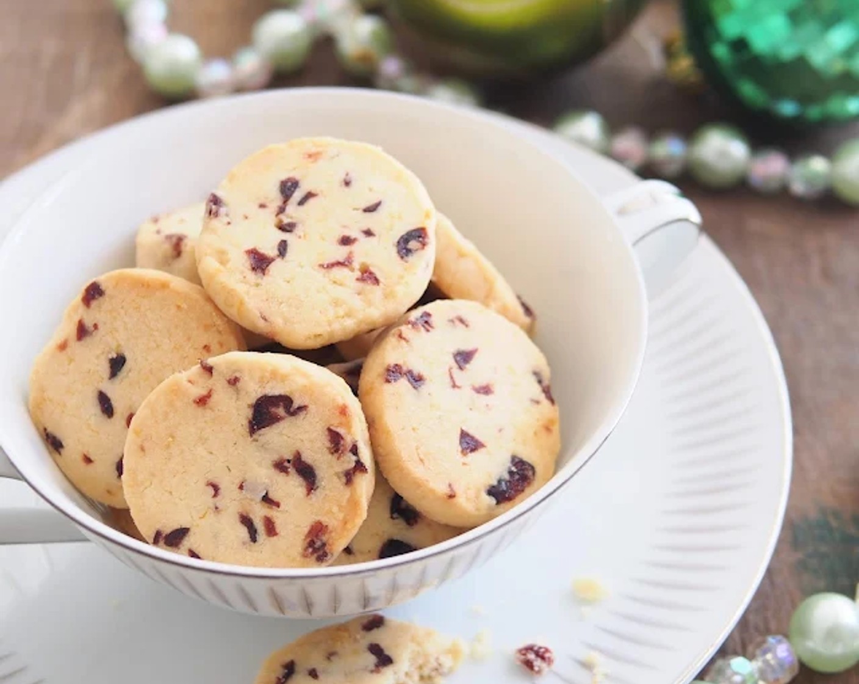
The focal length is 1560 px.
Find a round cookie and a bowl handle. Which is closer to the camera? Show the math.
Round cookie: at (250, 462), depth: about 25.6 cm
Bowl handle: at (656, 228), depth: about 29.2 cm
Compare the depths: 25.6 < 29.2
Closer to the camera: round cookie
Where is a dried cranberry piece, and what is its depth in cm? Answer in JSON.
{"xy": [273, 411], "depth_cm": 25.5}
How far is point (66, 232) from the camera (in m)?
0.291
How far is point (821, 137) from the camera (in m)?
0.410
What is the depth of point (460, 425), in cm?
26.8
